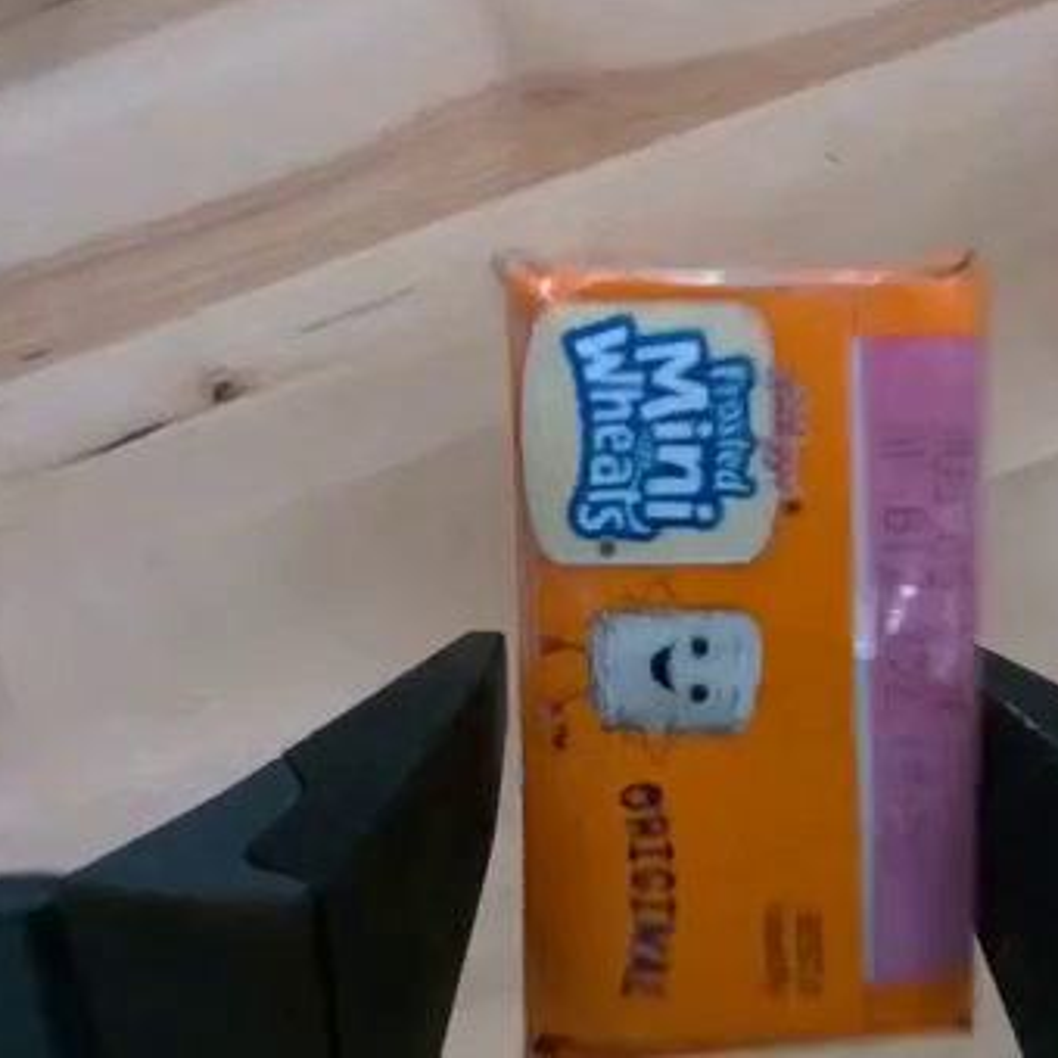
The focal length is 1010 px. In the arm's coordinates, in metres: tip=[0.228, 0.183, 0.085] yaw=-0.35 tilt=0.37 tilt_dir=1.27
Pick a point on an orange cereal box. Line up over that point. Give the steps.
Orange cereal box: at (745, 639)
Where the gripper would land: (725, 682)
Offset right in the image ≈ 0.001 m
Offset up in the image ≈ 0.007 m
Image right, in the arm's axes = (cos(yaw), sin(yaw)) = (cos(-0.35), sin(-0.35)) = (0.939, -0.343)
Image up, in the arm's axes = (-sin(yaw), cos(yaw)) = (0.343, 0.939)
Move = offset right × image right + offset up × image up = 0.001 × (0.939, -0.343) + 0.007 × (0.343, 0.939) = (0.003, 0.006) m
Goal = tip + move = (0.228, 0.183) + (0.003, 0.006) = (0.231, 0.189) m
Distance to move = √(0.003² + 0.006²) = 0.007 m
Lined up already (within 0.02 m)? 0.007 < 0.02, so yes
